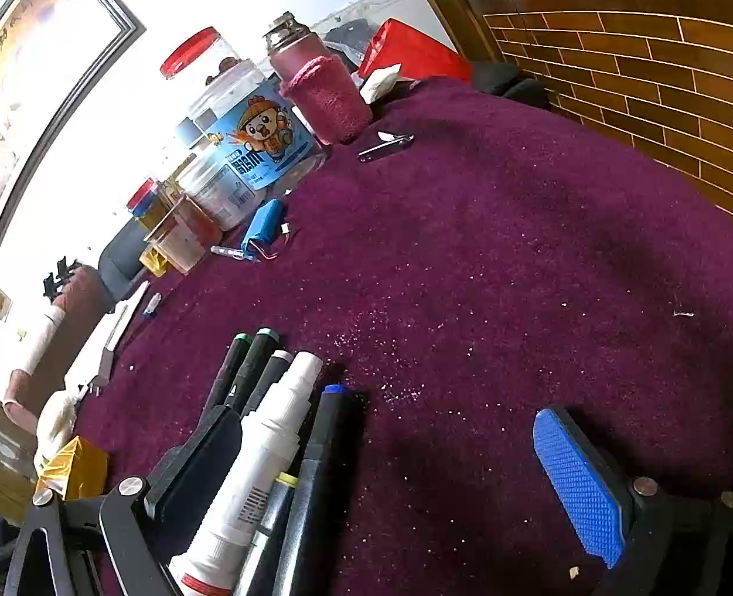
closer one? the spot at pixel x=467, y=307 / the spot at pixel x=113, y=295
[1] the spot at pixel x=467, y=307 [2] the spot at pixel x=113, y=295
[1]
Estimate the depth separation of the spot at pixel x=558, y=31 relative to the spot at pixel x=130, y=472.
[1] 7.3 in [2] 3.7 in [3] 28.3 in [4] 14.4 in
[4]
How far is the spot at pixel x=574, y=555 from where the picture was taken?
[1] 5.7 in [2] 2.9 in [3] 11.1 in [4] 1.5 in
[2]
ok so the spot at pixel x=303, y=310 and the spot at pixel x=505, y=267, which one is further away from the camera in this shot
[1] the spot at pixel x=303, y=310 [2] the spot at pixel x=505, y=267
[1]
What is the Euclidean distance between the spot at pixel x=303, y=310 and the spot at pixel x=113, y=295?
[1] 139.4 in [2] 35.2 in [3] 70.0 in
[3]
